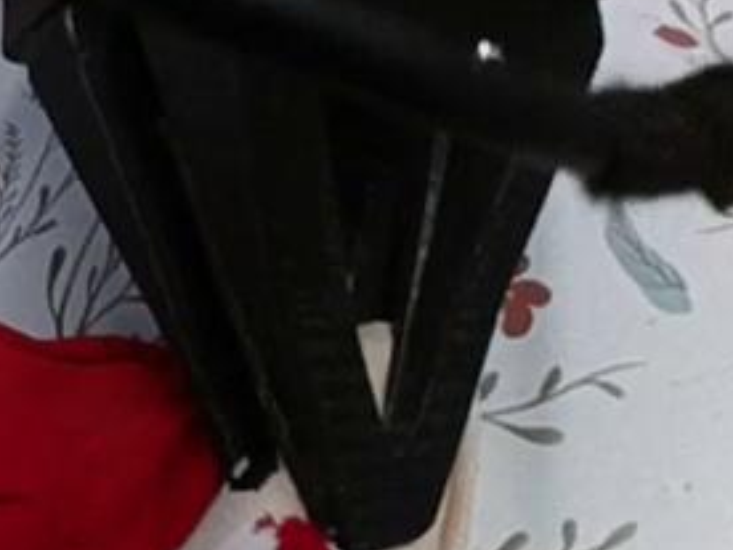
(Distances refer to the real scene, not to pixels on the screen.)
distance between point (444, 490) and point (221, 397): 0.032 m.
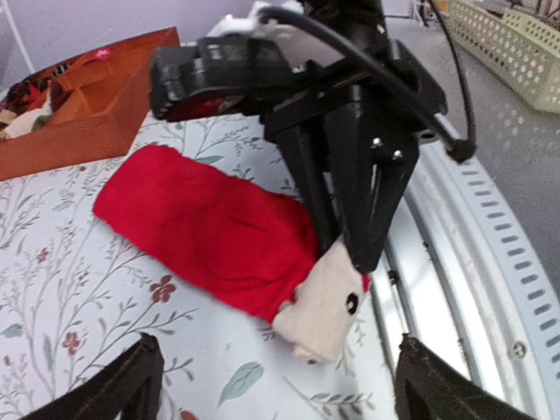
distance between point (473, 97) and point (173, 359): 0.384 m.
